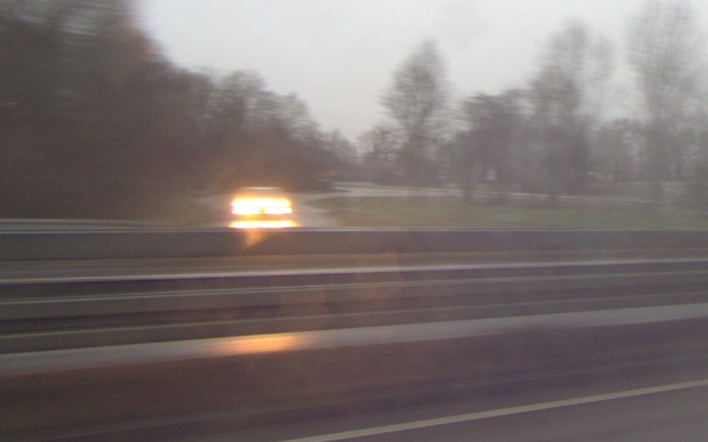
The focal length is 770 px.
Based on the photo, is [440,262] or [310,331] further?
[440,262]

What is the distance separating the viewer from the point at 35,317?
17.4ft

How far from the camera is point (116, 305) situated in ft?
17.9

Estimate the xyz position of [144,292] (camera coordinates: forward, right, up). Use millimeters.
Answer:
(5877, -1471, -488)

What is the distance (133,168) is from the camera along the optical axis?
124ft

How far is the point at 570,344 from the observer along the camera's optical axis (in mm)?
6984

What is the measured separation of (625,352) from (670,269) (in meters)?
1.48

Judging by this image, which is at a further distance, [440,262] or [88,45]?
[88,45]

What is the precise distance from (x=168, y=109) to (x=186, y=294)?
38.8 meters

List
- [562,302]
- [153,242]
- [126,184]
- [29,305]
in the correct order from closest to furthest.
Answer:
[29,305], [153,242], [562,302], [126,184]

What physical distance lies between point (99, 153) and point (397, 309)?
33234 millimetres

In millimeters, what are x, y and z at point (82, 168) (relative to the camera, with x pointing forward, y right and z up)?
(34478, -11114, 2154)

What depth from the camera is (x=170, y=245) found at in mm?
5684

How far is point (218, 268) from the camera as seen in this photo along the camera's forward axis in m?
6.21

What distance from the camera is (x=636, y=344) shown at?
7.00 m

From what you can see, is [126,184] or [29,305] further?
[126,184]

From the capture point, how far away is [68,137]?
3149 centimetres

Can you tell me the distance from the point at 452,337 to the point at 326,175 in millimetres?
67021

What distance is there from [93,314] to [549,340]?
4.00 meters

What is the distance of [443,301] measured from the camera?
6340mm

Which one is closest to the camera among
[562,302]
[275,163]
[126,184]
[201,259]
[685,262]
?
[201,259]

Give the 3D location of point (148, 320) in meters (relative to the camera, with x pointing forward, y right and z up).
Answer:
(5.47, -1.34, -0.63)

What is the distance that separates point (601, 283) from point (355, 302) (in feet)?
7.96
